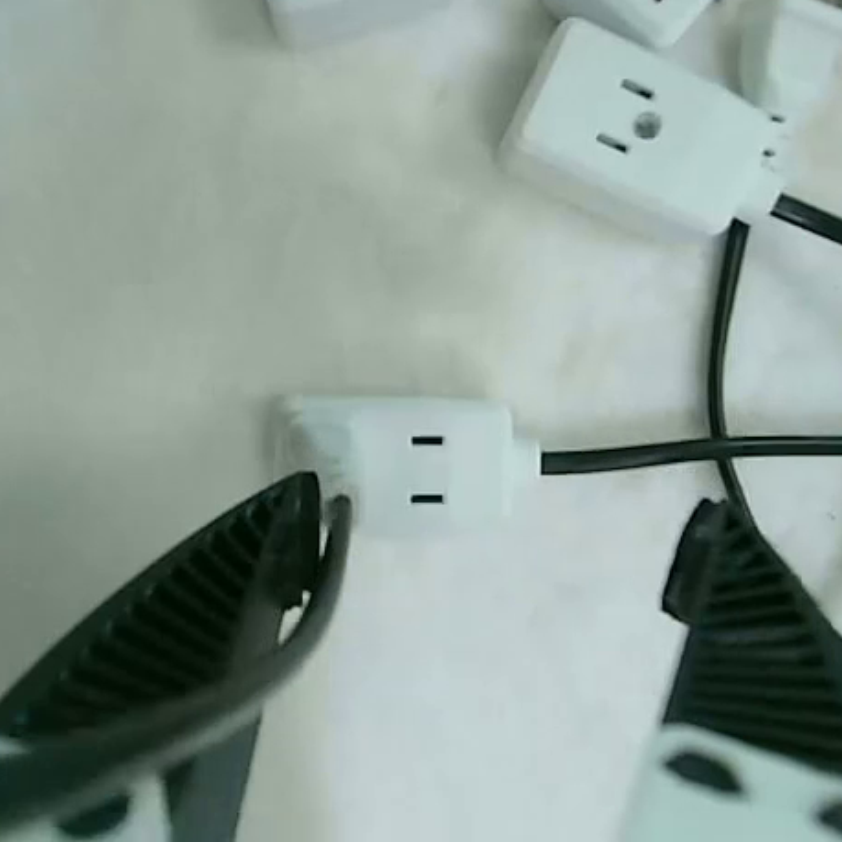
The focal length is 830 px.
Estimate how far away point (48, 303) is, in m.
0.180
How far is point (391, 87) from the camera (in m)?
0.183
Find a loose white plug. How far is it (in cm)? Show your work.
Location: (793, 44)
Endpoints: (739, 38), (831, 81)
Span in pixels = sqrt((831 - 739)**2 + (81 - 38)**2) = 102 px
True span ~ 2.2 cm
Depth = focal length * true span / span in pixels = 830 * 2.2 / 102 = 17.9 cm
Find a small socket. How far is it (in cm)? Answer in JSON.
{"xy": [426, 466], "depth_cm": 17.3}
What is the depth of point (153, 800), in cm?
7.0
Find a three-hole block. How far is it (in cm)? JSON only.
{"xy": [655, 136], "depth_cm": 16.7}
